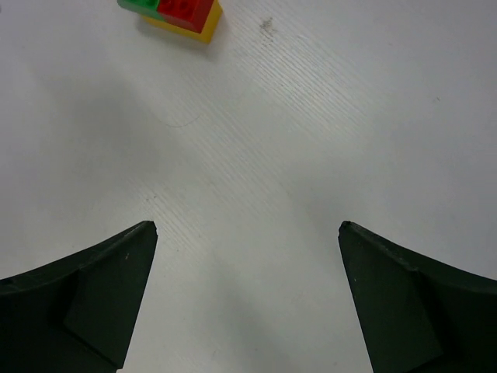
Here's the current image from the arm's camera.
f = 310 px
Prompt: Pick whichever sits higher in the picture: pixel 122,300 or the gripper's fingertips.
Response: The gripper's fingertips

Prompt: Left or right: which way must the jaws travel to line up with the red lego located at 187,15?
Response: Left

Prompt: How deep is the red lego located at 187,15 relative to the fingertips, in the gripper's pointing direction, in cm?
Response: Roughly 16.0 centimeters

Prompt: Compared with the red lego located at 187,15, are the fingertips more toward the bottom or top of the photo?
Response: Bottom

